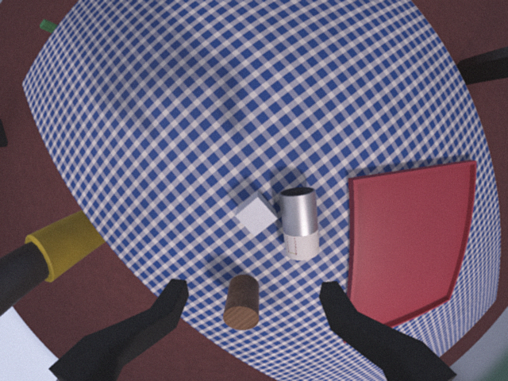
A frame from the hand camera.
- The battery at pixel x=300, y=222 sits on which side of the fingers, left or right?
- Right
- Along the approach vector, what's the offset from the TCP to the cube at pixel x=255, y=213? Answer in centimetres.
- ~9.5 cm
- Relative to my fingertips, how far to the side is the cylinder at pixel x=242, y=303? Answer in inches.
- Left: 0.4 in
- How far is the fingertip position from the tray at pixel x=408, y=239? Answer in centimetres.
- ~22.4 cm
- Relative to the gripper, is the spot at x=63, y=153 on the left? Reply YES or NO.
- YES
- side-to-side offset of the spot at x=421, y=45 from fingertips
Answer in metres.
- Right: 0.204 m
